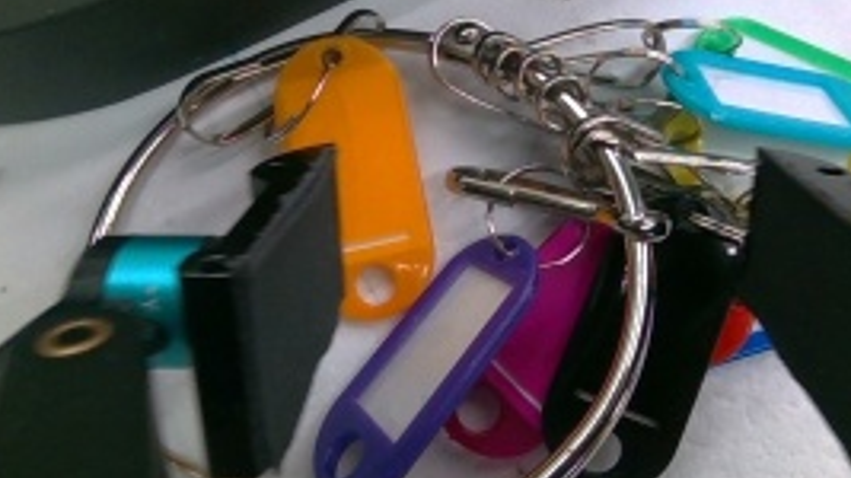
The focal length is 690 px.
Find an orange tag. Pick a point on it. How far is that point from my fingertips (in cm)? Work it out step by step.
Where the fingertips would meet: pixel (537, 205), depth ≈ 11.4 cm
Orange tag: pixel (352, 119), depth ≈ 11.9 cm
Forward = object depth − fingertip depth = 11.9 − 11.4 = 0.5 cm
Right of the fingertips ≈ -3.1 cm
Down from the fingertips ≈ -1.4 cm
Distance = √(forward² + right² + down²) = √(0.5² + (-3.1)² + (-1.4)²) = 3.4 cm
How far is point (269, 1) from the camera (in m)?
0.120
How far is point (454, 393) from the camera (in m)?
0.101
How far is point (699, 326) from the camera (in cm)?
10.6
